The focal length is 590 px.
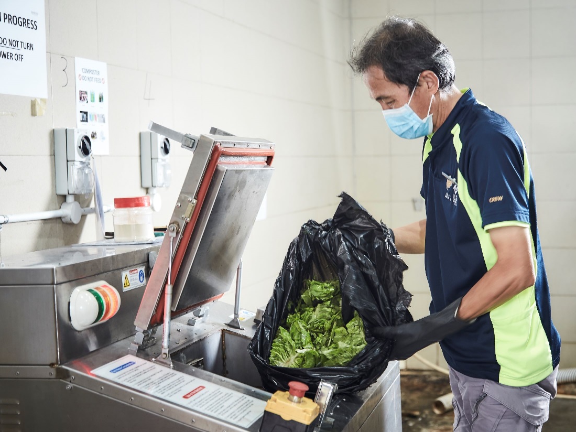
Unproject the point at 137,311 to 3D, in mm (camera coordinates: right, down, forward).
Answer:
(-370, 236, 1450)

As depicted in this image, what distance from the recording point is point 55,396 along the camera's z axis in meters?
1.23

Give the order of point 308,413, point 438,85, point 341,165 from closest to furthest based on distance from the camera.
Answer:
point 308,413 → point 438,85 → point 341,165

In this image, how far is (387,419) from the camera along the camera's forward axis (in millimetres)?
1455

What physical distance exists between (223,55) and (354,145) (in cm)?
179

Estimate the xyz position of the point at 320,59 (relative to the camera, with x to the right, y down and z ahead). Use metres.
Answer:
(0.21, -1.00, 3.74)

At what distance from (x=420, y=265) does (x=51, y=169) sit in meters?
2.94

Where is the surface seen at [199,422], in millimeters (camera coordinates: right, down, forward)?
(-168, 392, 1114)

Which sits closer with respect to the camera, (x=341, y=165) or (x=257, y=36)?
(x=257, y=36)

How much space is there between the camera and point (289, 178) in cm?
326

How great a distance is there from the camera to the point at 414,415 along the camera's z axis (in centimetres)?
348

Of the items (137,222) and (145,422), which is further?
(137,222)

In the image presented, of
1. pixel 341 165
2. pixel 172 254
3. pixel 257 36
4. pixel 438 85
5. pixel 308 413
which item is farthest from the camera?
pixel 341 165

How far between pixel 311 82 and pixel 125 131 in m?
1.76

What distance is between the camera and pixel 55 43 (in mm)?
1773

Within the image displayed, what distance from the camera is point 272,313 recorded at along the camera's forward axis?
1409 mm

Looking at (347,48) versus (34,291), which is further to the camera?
(347,48)

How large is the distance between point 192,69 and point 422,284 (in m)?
2.46

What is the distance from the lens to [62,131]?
1778 mm

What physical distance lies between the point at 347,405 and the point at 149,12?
1603 millimetres

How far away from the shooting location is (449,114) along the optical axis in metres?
1.52

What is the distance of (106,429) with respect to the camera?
120cm

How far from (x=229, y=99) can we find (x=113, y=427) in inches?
69.8
